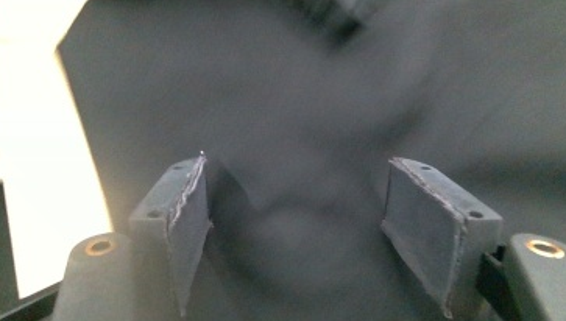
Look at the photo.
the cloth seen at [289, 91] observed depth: 19.5 centimeters
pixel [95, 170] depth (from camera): 17.5 centimeters
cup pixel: no cup in view
